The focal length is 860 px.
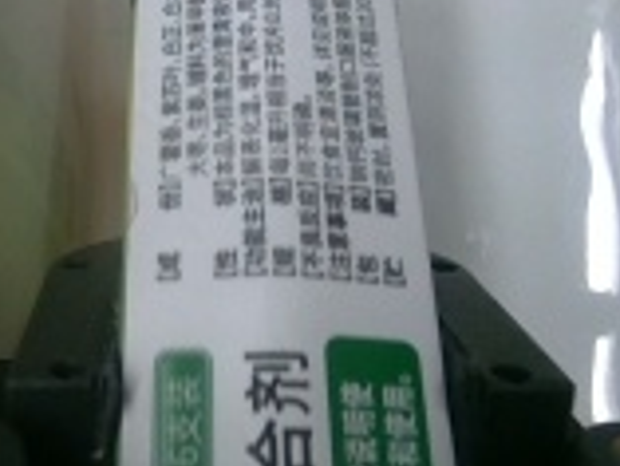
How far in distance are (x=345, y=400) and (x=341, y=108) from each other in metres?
0.031

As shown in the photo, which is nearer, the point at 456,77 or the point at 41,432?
the point at 41,432

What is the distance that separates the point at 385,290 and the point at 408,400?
0.010 meters

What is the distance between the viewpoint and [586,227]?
201 millimetres

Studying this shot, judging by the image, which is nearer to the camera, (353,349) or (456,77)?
(353,349)

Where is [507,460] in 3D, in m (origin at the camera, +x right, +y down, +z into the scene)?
(0.017, 0.020, 0.079)

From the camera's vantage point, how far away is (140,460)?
0.235 feet

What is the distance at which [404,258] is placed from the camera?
0.273 feet

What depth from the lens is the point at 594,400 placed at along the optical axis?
0.192m

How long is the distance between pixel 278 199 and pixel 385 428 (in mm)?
23

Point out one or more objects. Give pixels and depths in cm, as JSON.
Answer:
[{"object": "long white carton", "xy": [278, 294], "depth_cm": 7.7}]

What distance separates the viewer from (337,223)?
8.2 centimetres

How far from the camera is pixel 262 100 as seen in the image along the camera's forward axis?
8.8 centimetres

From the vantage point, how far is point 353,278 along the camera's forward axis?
0.080 metres

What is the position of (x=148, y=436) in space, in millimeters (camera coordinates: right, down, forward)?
(-14, 18, 72)

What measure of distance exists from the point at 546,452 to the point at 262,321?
0.090 ft

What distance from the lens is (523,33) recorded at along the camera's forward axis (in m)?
0.210
